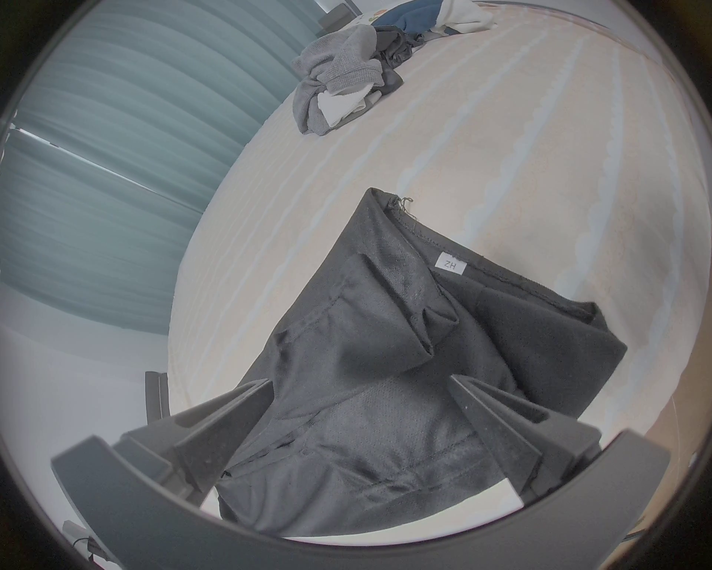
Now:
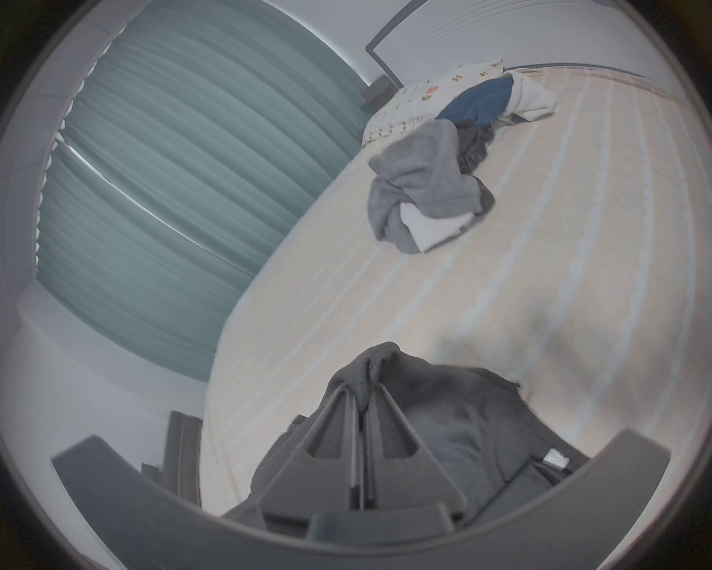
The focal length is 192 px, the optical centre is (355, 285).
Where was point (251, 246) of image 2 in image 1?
[200, 183]
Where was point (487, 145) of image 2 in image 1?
[415, 49]
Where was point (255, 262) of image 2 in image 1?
[205, 198]
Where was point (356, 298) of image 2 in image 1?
[278, 182]
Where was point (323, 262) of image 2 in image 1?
[259, 169]
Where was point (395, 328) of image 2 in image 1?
[302, 191]
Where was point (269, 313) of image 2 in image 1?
[214, 232]
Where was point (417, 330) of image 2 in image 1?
[317, 184]
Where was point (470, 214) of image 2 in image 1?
[371, 87]
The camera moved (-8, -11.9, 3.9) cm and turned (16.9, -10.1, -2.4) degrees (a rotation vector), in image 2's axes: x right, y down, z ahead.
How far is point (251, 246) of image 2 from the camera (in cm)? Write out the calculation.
Match in image 1: (200, 183)
Lens distortion: too large to triangulate
Depth by eye ≈ 139.3 cm
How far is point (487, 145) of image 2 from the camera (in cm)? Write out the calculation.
Match in image 1: (415, 49)
Lens distortion: too large to triangulate
Depth by eye ≈ 30.0 cm
